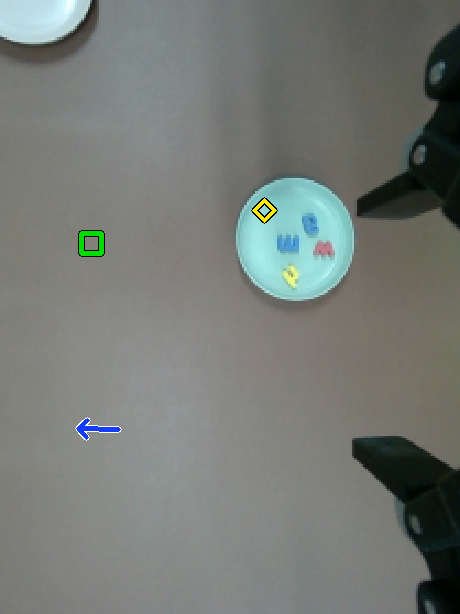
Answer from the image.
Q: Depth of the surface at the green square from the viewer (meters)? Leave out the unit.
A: 0.591
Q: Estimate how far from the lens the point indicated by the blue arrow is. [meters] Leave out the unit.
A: 0.589
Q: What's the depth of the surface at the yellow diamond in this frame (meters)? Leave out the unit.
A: 0.619
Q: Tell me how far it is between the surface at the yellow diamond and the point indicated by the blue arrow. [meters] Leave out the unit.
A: 0.464
